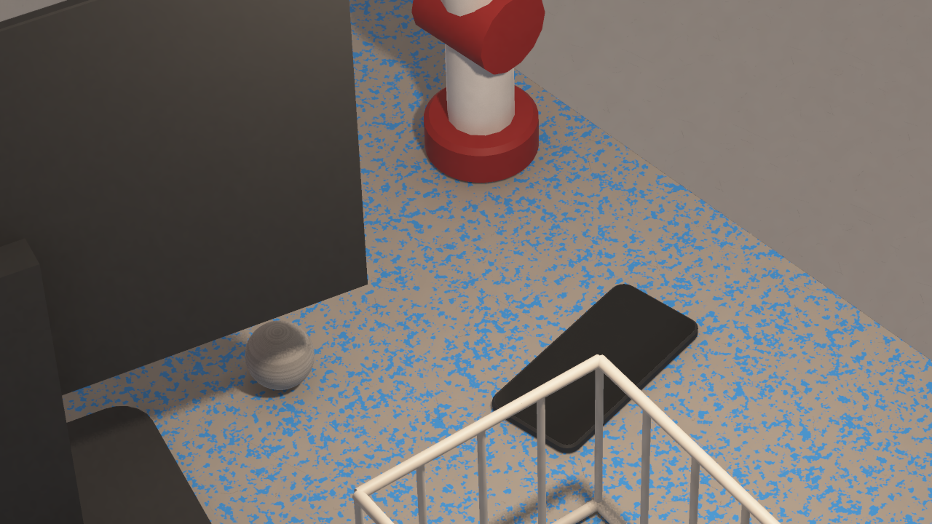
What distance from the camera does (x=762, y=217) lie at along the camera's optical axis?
3360 millimetres

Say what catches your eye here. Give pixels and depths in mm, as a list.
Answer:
- ball (279, 355): 2169 mm

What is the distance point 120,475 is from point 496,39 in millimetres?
412

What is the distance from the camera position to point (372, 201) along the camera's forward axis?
2.335 m

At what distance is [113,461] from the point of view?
2147 millimetres

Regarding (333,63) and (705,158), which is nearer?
(333,63)

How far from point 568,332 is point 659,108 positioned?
1.288 m

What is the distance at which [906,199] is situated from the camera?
11.071ft

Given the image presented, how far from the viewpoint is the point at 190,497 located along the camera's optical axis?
6.964ft

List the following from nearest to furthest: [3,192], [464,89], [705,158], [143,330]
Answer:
1. [3,192]
2. [143,330]
3. [464,89]
4. [705,158]

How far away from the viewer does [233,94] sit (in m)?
1.920

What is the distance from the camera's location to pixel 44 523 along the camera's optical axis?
205.4 cm

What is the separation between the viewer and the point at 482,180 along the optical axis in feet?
7.674

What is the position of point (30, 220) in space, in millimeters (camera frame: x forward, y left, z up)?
(1911, 264, 25)

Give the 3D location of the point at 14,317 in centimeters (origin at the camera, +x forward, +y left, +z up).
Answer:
(192.0, 27.5, -3.4)

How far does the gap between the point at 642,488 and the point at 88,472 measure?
1.257 ft

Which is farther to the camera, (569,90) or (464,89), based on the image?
(569,90)

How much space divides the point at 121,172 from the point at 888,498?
0.574 metres
